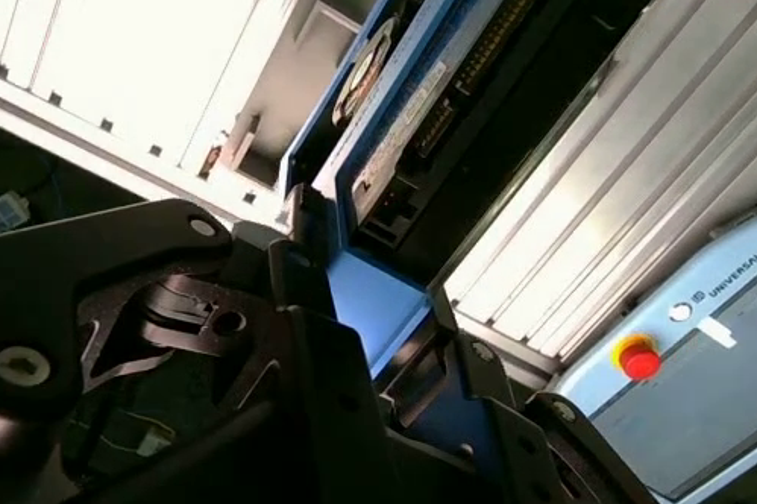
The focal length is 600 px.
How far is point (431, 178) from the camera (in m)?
0.127
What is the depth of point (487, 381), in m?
0.117
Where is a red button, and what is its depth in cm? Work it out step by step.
Location: (637, 360)
Endpoints: (626, 348), (652, 374)
Apparent span = sqrt((652 - 626)**2 + (374 - 348)**2) = 37 px
True span ~ 3.0 cm
Distance from the camera = focal length * true span / apparent span = 600 * 3.0 / 37 = 48.6 cm
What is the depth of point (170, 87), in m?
0.433
